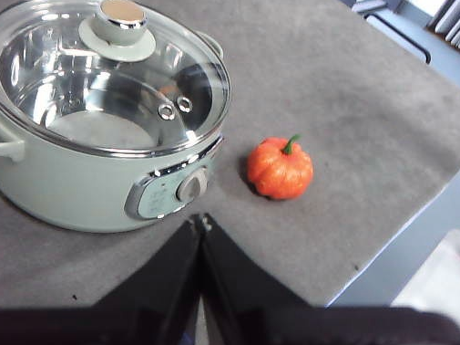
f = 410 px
Is the lid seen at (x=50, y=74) at a distance of less than 0.6m from the tips of the gripper fingers? (Y/N)
Answer:
Y.
Forward distance along the gripper's pointing direction, fingertips to the orange pumpkin?
Answer:
0.342m.
gripper has to go left to reach the orange pumpkin? (Y/N)
Answer:
N.
L/R offset to the pot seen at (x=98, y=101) from the tips?
Answer:
0.127m to the left.
Going 0.61m along the direction the fingers point: short of the pot still? (Y/N)
Answer:
N.
